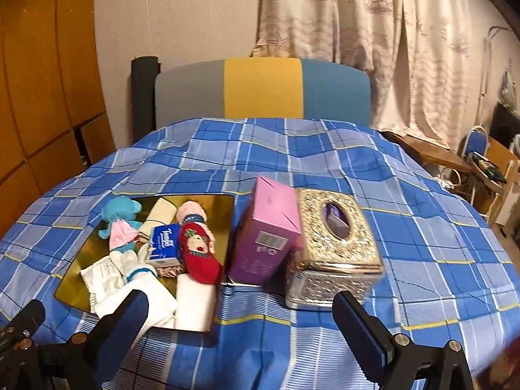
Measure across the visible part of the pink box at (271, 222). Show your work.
Actual size ≈ 15.4 cm
Endpoints: (248, 283), (287, 185)
Size in the image = √((287 − 248)² + (283 − 185)²) = 105 px
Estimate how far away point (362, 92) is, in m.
0.863
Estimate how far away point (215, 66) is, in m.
0.897
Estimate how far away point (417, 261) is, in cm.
34.2
